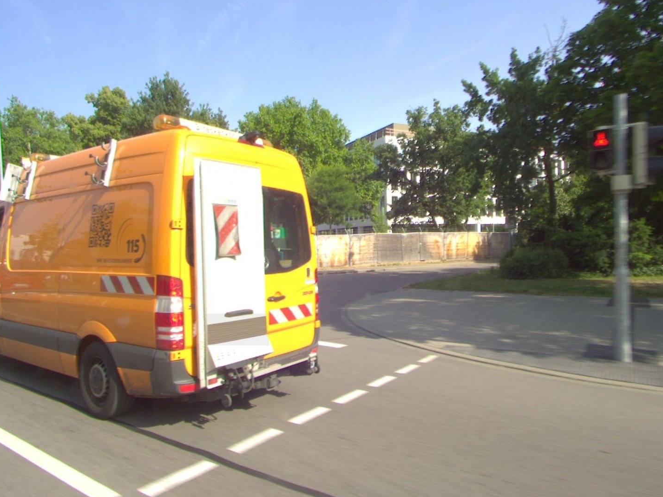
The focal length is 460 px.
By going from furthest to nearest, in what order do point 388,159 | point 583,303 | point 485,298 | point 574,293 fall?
1. point 388,159
2. point 574,293
3. point 485,298
4. point 583,303

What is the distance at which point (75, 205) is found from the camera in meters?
4.71

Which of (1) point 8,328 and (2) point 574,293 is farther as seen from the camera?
(2) point 574,293

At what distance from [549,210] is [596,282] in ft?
18.0

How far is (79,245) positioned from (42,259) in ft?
2.56

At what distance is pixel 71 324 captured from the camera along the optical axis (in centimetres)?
459

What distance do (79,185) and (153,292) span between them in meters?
1.75

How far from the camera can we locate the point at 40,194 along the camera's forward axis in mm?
5255

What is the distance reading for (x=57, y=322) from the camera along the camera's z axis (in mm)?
4751

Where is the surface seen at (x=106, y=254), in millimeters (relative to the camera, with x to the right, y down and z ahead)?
(-2066, 53, 4297)

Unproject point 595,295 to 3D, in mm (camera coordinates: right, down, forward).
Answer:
(8032, 1382, 13490)

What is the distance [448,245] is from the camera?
36.1 m

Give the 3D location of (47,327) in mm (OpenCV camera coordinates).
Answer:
(-2965, 790, 4905)

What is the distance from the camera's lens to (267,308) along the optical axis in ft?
13.3

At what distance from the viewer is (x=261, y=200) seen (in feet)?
13.2

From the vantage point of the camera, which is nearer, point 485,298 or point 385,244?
point 485,298

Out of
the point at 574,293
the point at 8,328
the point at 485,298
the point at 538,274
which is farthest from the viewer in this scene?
the point at 538,274

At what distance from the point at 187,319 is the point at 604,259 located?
1802cm

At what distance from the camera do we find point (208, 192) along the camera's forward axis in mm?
3626

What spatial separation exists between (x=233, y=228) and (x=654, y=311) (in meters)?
9.94

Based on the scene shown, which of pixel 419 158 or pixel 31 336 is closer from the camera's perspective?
pixel 31 336

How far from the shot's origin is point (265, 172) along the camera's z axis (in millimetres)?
4066

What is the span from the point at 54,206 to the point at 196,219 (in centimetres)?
233
